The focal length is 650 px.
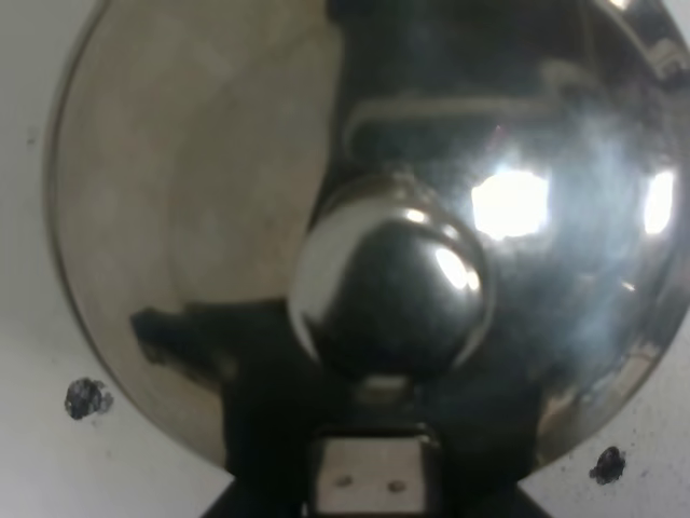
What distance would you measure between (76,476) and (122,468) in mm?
15

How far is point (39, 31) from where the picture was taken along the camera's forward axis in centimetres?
17.1

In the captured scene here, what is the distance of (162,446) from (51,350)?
4.3cm

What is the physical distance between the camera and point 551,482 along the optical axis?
19.4 cm

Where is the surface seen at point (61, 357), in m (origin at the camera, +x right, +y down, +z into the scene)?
(-0.085, 0.028, 0.195)

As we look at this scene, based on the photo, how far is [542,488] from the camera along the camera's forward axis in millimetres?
195

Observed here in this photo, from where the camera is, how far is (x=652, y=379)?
0.183m

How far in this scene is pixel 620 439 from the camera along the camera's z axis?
18.9cm

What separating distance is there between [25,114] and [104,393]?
8.2 cm

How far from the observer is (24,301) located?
19.1 centimetres

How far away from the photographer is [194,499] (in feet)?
0.667

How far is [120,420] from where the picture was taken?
7.82 inches

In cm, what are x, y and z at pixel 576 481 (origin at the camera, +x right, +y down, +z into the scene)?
(6.6, 6.4, 19.3)

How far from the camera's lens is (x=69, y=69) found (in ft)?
0.543

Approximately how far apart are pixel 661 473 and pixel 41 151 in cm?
19.6

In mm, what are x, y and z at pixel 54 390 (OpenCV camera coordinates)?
(-89, 38, 198)

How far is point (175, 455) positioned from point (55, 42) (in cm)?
12.2
